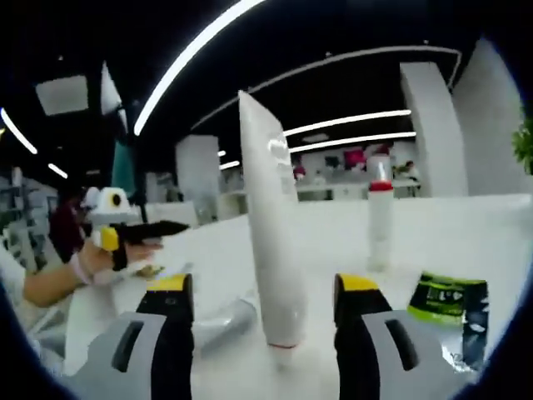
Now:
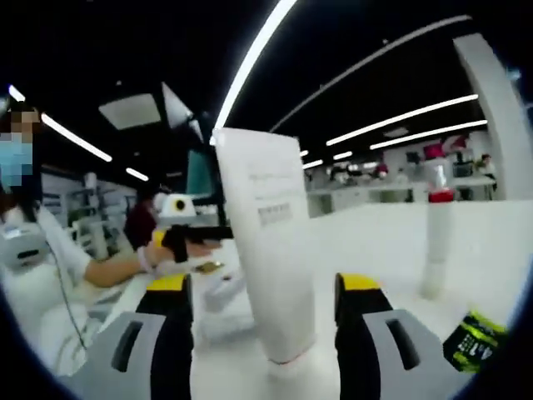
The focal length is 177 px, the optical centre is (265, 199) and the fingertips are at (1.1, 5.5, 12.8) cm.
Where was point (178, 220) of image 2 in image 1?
[114, 218]
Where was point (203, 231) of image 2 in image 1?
[142, 229]
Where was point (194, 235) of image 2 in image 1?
[132, 236]
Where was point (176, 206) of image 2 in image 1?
[113, 201]
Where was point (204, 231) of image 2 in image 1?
[143, 229]
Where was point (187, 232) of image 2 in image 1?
[125, 231]
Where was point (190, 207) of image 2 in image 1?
[125, 203]
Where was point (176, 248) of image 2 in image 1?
[116, 252]
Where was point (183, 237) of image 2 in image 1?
[123, 238]
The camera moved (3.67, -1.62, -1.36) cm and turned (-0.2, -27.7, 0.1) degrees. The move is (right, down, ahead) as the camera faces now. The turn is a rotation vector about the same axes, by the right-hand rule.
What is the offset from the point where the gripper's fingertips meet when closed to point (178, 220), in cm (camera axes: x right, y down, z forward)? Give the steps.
Match in image 1: (114, 218)
Lens distortion: too large to triangulate
Depth: about 29.4 cm
Right of the camera: about -15.8 cm
Down from the camera: about 3.8 cm
From the fingertips = (right, down, depth) - fingertips = (-15.8, 3.8, 29.4) - (1.1, 5.5, 12.8) = (-16.9, -1.7, 16.6) cm
Is that point where the fingertips would close? no
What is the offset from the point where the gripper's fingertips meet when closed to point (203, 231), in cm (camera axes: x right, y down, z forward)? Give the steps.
Match in image 1: (142, 229)
Lens distortion: too large to triangulate
Depth: about 31.5 cm
Right of the camera: about -11.6 cm
Down from the camera: about 5.9 cm
From the fingertips = (right, down, depth) - fingertips = (-11.6, 5.9, 31.5) - (1.1, 5.5, 12.8) = (-12.7, 0.4, 18.7) cm
Is that point where the fingertips would close? no
